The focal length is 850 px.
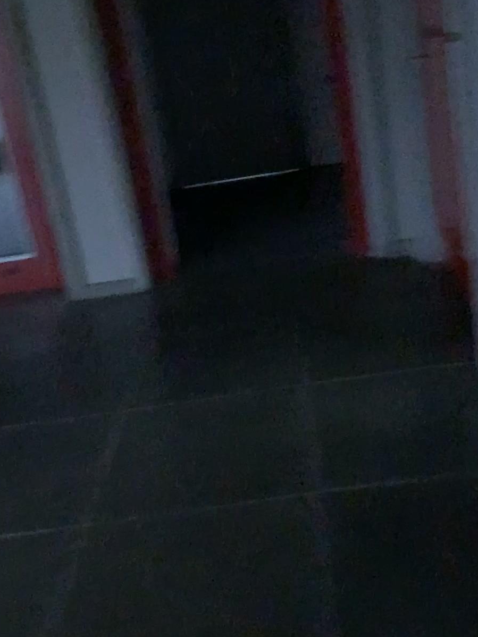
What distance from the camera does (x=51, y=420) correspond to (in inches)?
125

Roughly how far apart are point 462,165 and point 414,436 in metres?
0.97

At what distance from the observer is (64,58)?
4005 millimetres

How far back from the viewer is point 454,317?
11.3 ft

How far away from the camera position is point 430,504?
7.58 feet

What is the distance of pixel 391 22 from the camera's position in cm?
384

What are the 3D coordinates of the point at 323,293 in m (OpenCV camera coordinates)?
(0.39, -0.12, 3.92)

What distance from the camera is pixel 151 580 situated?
2.22 meters

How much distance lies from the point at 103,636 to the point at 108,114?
2717mm

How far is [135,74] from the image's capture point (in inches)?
167

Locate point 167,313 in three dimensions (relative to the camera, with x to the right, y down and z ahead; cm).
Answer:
(-34, -3, 403)

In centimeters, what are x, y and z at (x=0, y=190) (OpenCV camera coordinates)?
(-129, -69, 455)

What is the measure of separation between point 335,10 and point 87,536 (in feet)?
8.90

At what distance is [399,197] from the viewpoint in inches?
163

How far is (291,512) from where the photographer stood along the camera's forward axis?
2389mm

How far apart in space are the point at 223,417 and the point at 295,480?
53cm

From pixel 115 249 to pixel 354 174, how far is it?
1.28m

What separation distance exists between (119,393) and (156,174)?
1.55 metres
